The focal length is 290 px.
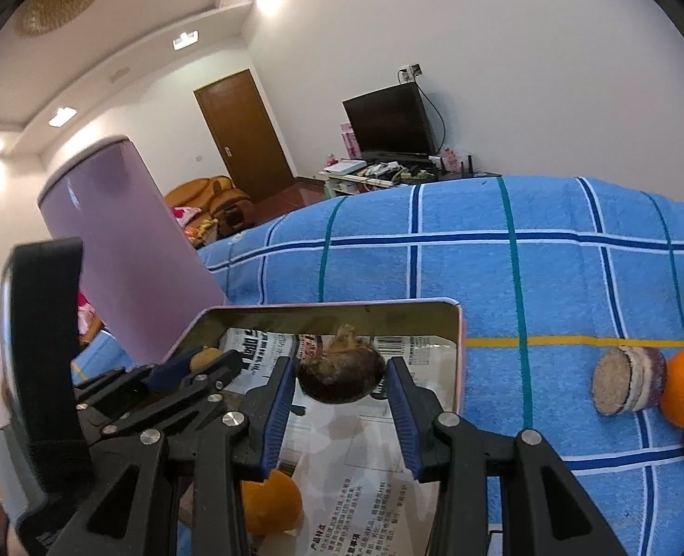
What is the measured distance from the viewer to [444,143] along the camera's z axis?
1454 millimetres

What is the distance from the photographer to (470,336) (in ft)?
0.559

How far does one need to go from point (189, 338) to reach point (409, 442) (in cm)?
19.3

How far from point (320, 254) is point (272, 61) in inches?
145.46

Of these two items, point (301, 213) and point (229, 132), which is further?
point (229, 132)

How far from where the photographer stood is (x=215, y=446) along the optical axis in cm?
6.1

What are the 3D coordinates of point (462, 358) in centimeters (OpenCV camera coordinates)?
(5.3, 3.5, 11.4)

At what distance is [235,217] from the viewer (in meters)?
2.951

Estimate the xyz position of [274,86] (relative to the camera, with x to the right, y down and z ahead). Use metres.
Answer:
(-0.878, -2.529, 3.078)

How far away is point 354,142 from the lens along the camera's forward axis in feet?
6.902

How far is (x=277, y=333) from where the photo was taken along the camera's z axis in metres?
0.219

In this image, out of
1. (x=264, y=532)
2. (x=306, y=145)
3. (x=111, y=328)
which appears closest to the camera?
(x=264, y=532)

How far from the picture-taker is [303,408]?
6.67 inches

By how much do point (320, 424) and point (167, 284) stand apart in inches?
7.25

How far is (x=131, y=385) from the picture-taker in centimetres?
12.9

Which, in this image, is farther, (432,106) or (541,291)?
(432,106)

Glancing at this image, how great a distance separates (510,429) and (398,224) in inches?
6.88

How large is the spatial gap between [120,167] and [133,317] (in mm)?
135

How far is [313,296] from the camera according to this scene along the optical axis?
0.244m

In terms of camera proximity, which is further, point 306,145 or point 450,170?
point 306,145

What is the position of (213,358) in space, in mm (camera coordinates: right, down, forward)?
(-86, 53, 172)

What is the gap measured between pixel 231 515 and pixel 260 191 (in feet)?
14.335

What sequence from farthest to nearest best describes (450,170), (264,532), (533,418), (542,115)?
(450,170) > (542,115) > (533,418) > (264,532)
